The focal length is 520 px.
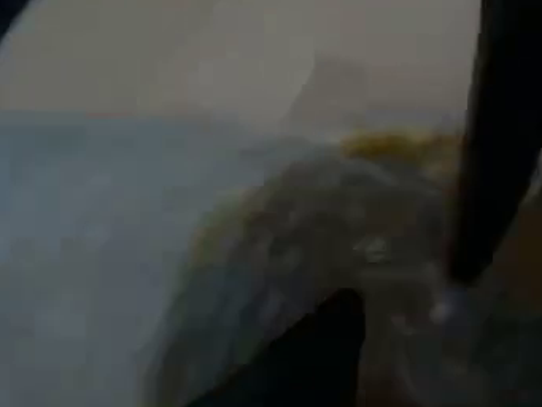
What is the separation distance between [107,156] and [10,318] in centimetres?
6.3

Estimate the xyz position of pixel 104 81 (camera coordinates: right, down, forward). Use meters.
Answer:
(-0.065, -0.048, 0.222)

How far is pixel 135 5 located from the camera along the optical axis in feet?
0.754

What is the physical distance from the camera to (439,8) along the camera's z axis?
0.691 feet

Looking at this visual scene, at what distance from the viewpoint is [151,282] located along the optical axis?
0.581 feet

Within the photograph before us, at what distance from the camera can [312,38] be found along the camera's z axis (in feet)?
0.704

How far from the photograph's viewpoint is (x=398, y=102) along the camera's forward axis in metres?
0.202

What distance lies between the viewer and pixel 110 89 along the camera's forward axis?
220mm

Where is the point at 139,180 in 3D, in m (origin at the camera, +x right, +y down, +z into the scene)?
(-0.045, -0.008, 0.194)

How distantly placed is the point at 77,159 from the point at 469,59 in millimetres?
157

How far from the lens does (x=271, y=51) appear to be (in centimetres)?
21.6

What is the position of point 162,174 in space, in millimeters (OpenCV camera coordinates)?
(-37, -10, 193)

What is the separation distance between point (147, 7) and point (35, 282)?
0.119m

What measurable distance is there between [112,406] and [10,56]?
14.7 centimetres

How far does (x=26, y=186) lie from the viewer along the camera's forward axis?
202 mm

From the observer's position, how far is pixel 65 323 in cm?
18.2

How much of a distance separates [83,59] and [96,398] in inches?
5.20

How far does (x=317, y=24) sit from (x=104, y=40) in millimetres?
87
